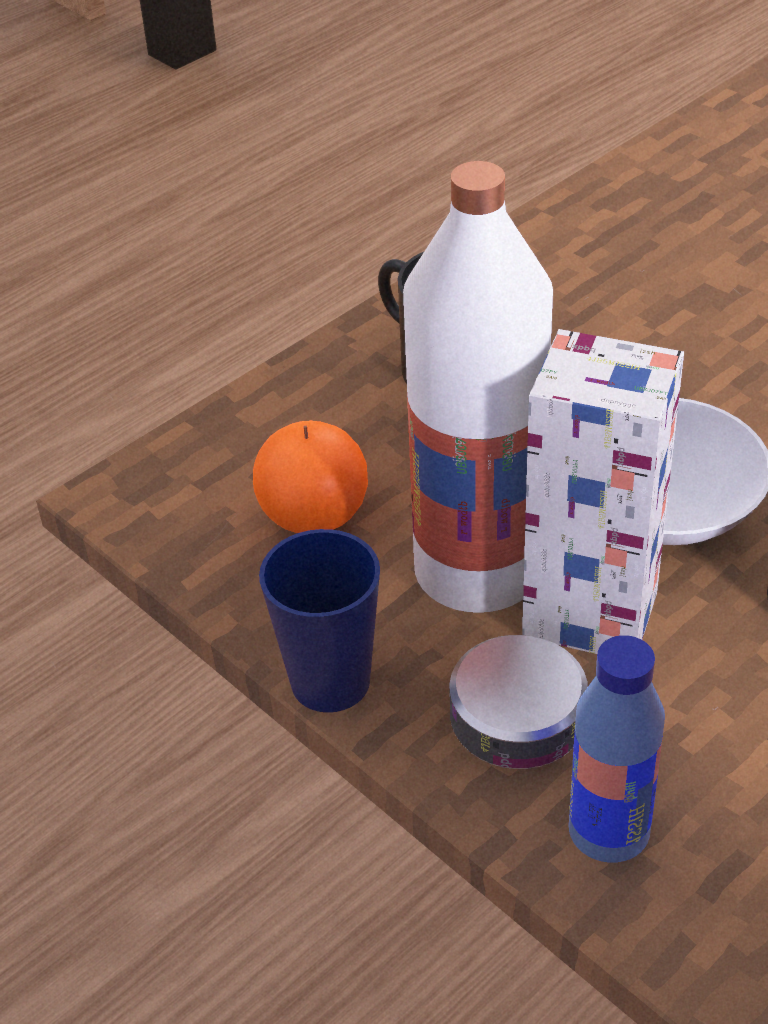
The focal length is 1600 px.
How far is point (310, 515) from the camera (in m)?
1.092
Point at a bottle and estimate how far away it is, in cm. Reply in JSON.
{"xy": [616, 753], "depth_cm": 85.8}
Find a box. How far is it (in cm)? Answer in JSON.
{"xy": [597, 487], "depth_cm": 94.2}
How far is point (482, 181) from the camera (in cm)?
88.5
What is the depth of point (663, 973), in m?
0.877
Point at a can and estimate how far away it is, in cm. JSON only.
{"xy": [516, 701], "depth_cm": 97.3}
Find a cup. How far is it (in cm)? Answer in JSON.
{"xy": [325, 639], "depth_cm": 95.6}
